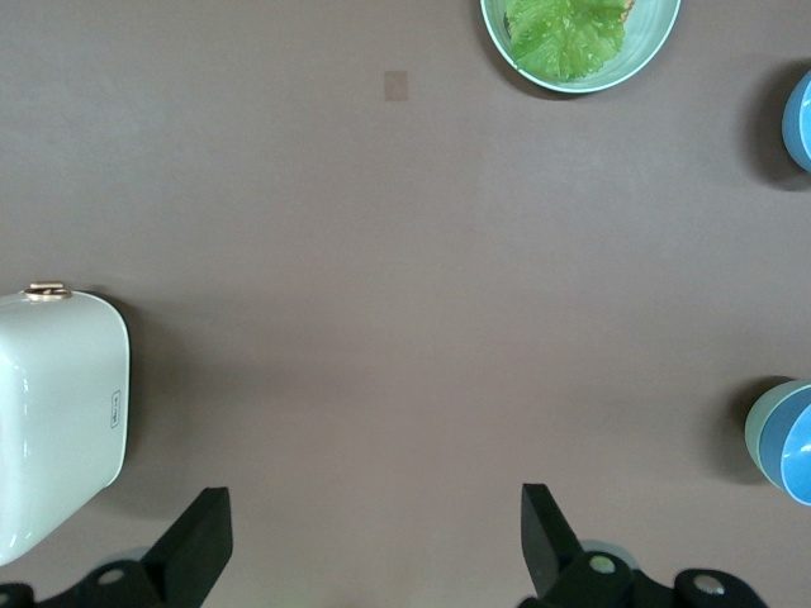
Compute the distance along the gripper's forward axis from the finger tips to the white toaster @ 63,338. 0.285 m
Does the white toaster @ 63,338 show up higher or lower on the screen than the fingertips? higher
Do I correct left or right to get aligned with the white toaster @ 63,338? left
